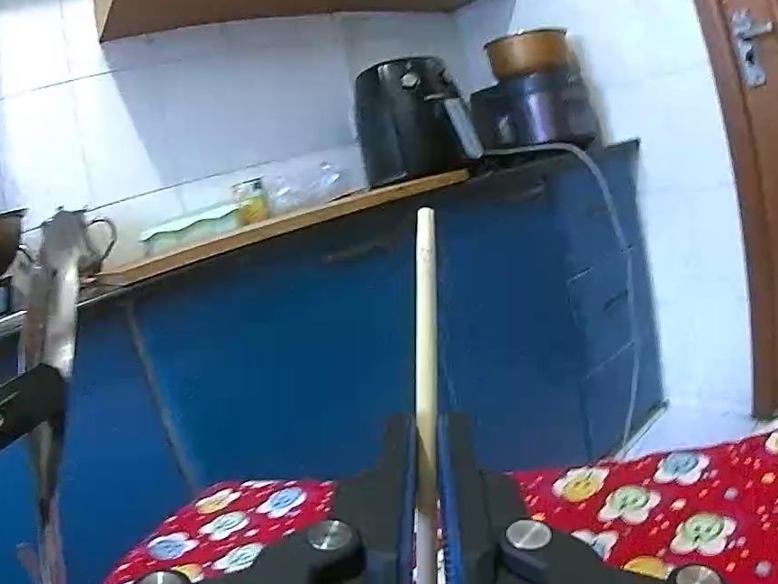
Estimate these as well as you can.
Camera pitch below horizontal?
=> about 12°
